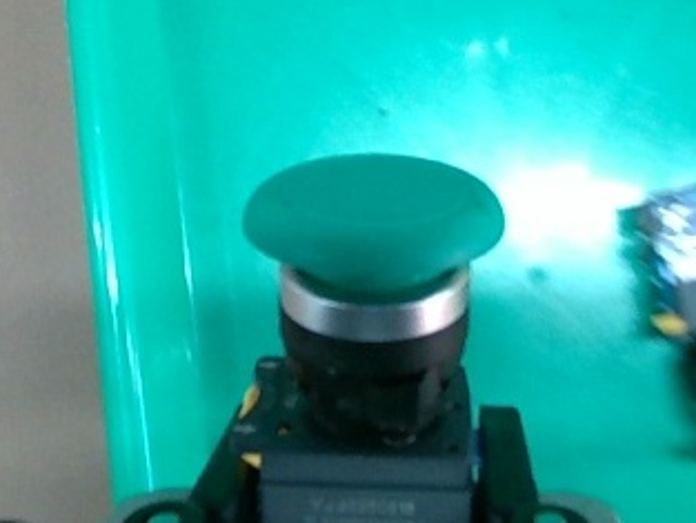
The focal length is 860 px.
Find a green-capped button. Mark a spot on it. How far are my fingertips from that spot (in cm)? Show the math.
Where the fingertips would meet: pixel (382, 459), depth ≈ 16.4 cm
Green-capped button: pixel (376, 225), depth ≈ 12.1 cm
Ahead = object depth − fingertip depth = 12.1 − 16.4 = -4.3 cm
Right of the fingertips ≈ 0.2 cm
Down from the fingertips ≈ -4.9 cm
Straight-line distance = √(ahead² + right² + down²) = √((-4.3)² + 0.2² + (-4.9)²) = 6.5 cm
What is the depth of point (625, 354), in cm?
26.3
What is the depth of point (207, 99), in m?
0.274
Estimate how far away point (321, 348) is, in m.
0.123
